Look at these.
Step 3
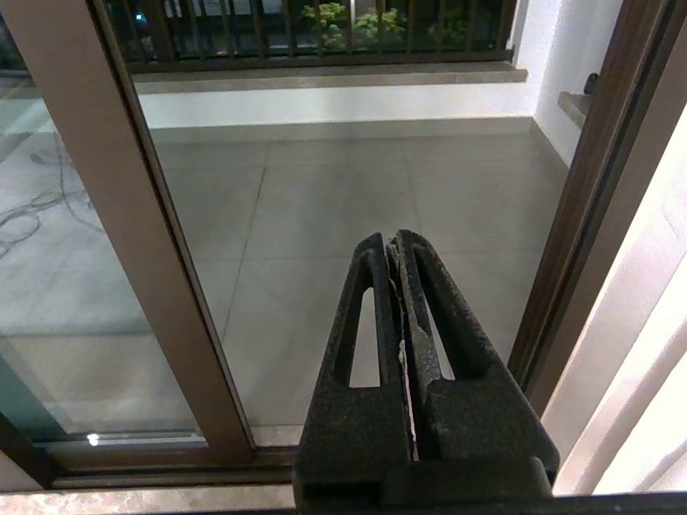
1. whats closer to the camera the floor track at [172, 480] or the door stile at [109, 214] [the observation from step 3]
the door stile
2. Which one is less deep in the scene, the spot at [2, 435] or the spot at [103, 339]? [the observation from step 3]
the spot at [103, 339]
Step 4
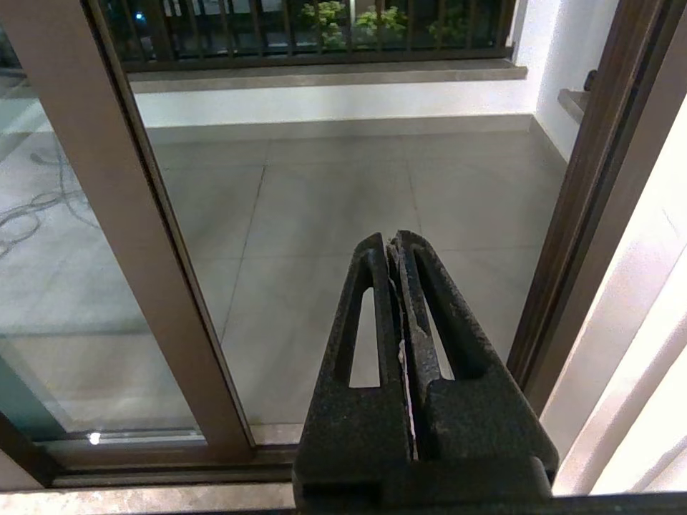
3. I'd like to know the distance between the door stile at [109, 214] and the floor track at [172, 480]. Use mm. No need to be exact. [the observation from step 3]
about 668 mm
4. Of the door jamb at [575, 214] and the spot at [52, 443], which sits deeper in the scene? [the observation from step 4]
the spot at [52, 443]
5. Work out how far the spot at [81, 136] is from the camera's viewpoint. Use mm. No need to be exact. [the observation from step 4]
about 492 mm
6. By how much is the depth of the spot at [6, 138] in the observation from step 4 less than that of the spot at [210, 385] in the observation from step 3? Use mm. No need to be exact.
308 mm
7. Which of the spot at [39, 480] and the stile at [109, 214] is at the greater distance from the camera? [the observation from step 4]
the spot at [39, 480]
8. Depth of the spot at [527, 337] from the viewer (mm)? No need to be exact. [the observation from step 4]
about 799 mm
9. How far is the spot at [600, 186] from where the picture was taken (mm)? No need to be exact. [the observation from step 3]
about 549 mm
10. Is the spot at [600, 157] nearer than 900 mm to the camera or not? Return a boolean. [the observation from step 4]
true
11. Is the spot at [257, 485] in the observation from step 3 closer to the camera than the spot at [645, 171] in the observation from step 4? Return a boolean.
false
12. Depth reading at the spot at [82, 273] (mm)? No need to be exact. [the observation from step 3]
about 642 mm
